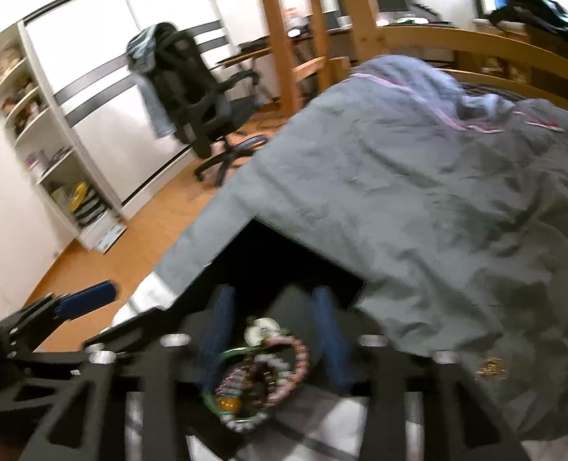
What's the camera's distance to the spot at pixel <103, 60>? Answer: 1.185 meters
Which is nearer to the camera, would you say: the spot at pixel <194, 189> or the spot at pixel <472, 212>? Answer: the spot at pixel <472, 212>
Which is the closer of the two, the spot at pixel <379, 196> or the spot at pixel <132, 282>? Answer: the spot at pixel <379, 196>
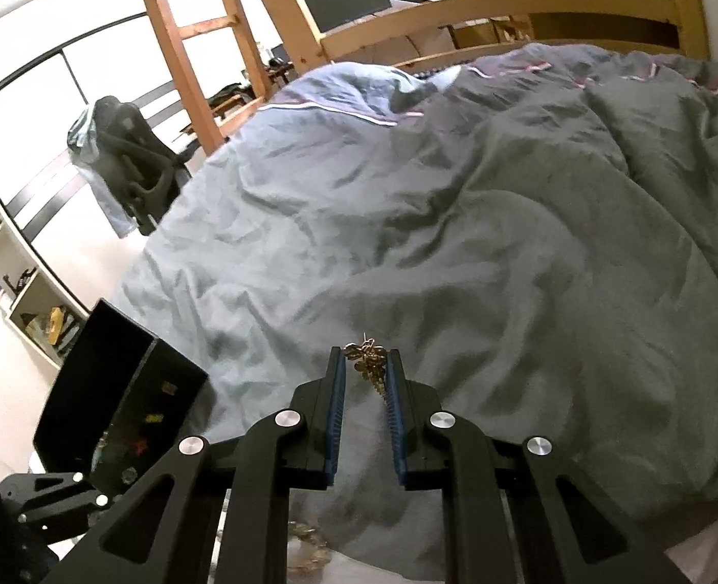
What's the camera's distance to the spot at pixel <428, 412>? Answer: 0.086 meters
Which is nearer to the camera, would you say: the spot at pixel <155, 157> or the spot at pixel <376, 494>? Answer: the spot at pixel <376, 494>
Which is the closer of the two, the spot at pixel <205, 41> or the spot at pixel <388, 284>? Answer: the spot at pixel <388, 284>
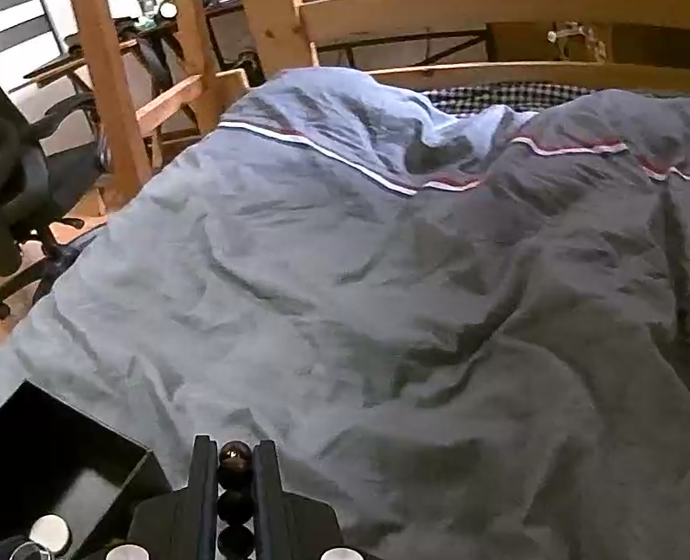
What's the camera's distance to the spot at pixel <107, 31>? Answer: 0.631 meters
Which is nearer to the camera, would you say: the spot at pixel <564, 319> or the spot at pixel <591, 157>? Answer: the spot at pixel <564, 319>
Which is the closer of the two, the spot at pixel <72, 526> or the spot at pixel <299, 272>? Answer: the spot at pixel <72, 526>
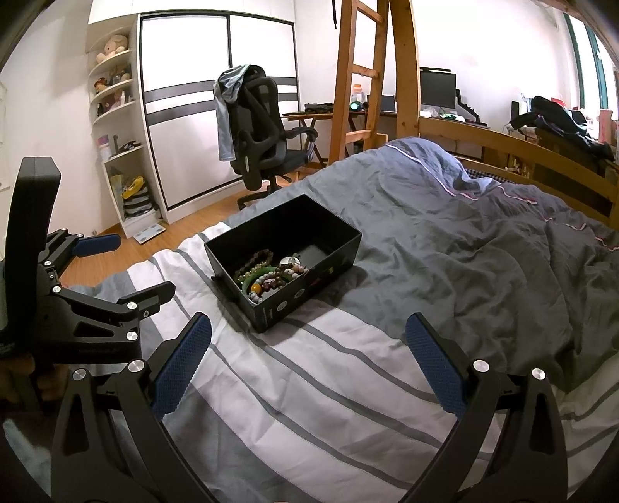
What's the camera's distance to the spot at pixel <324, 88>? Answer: 2.184 meters
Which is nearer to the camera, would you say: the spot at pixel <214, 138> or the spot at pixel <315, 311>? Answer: the spot at pixel <315, 311>
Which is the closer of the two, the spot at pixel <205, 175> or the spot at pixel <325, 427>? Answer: the spot at pixel <325, 427>
